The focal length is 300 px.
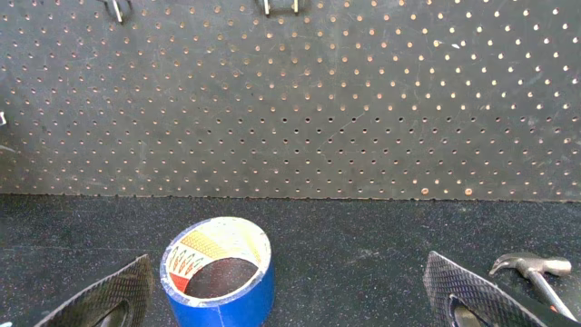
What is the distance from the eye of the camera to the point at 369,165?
13.83 inches

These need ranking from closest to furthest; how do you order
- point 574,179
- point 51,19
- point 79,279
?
1. point 79,279
2. point 51,19
3. point 574,179

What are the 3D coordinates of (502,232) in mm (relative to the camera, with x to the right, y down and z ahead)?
(227, 70, 314)

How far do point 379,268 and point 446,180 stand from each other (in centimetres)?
14.6

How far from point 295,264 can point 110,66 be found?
0.962ft

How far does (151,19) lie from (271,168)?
204 mm

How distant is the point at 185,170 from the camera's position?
1.231ft

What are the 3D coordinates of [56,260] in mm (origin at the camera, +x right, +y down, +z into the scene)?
(-241, 98, 307)

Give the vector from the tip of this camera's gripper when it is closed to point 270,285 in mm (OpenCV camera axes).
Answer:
(-16, 67, 145)

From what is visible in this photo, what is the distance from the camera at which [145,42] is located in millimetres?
313

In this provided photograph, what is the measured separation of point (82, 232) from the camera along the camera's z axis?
1.122ft

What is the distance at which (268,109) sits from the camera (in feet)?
1.092

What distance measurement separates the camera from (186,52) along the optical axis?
31.4cm

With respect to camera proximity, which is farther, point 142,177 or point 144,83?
point 142,177

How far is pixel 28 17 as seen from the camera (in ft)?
1.026

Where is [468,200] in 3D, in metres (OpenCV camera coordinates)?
(0.219, 0.041, 0.360)

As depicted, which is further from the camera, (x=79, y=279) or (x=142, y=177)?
(x=142, y=177)

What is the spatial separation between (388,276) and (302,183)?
0.145 meters

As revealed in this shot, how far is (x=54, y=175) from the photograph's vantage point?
0.396 metres

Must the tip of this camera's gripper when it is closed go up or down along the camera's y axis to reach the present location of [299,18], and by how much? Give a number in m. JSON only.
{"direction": "up", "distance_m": 0.176}

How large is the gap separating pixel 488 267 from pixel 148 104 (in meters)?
0.393

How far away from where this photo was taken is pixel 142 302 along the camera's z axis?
9.1 cm

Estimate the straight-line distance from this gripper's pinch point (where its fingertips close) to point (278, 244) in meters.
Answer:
0.221

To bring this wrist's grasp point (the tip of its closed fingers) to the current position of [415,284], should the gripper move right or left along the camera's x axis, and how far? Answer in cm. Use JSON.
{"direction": "right", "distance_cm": 11.3}

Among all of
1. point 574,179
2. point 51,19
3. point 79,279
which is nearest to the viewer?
point 79,279

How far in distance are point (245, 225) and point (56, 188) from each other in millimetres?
311
